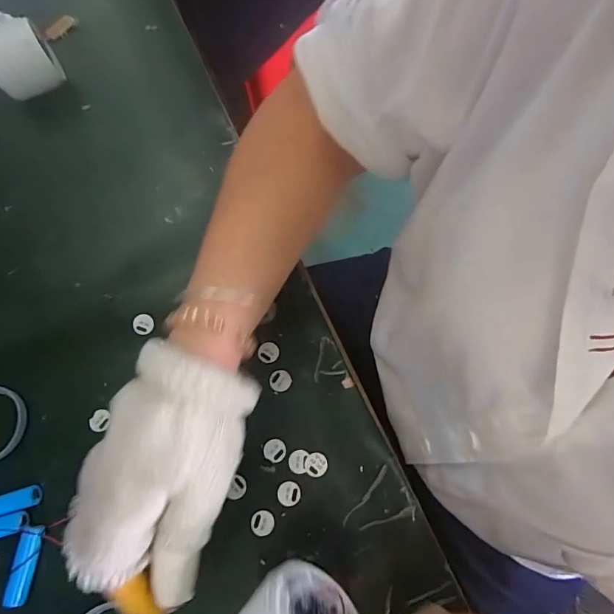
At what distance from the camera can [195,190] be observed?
39.9 centimetres

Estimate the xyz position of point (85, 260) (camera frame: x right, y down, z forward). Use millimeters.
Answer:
(-193, -41, 386)

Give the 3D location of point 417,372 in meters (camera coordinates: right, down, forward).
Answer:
(0.077, 0.045, 0.292)

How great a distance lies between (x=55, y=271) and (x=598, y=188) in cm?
39.9

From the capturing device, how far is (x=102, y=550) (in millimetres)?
215

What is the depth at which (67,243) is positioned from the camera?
393 millimetres

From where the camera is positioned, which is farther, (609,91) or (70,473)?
(70,473)

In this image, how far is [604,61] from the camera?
0.489 feet

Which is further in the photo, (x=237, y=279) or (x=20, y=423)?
(x=20, y=423)

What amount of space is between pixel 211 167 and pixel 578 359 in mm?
342

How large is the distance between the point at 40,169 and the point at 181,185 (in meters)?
0.142

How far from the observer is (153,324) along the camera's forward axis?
0.363 meters

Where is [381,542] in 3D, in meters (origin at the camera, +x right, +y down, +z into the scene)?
(0.053, 0.166, 0.299)

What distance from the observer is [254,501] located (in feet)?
1.040

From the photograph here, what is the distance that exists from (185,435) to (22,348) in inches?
9.03

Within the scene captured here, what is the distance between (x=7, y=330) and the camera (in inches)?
14.71

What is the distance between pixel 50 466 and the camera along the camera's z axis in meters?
0.339

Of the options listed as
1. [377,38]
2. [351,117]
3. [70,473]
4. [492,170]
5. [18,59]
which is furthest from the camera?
[18,59]

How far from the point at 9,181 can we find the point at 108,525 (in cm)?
36.2

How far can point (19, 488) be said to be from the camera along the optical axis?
0.333m

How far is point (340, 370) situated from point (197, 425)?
0.473 ft

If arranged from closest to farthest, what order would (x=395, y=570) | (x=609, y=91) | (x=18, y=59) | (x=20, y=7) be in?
(x=609, y=91)
(x=395, y=570)
(x=18, y=59)
(x=20, y=7)

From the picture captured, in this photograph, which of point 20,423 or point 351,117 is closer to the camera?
point 351,117
